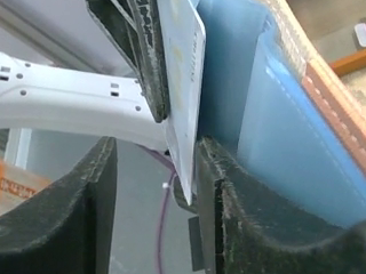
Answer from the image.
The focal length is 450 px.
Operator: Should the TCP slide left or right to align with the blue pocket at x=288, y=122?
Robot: right
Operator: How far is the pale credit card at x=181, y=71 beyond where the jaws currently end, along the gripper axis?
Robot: 16 mm
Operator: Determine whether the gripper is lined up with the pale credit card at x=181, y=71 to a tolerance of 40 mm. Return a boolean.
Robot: true
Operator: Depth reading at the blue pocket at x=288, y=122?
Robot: 101 mm
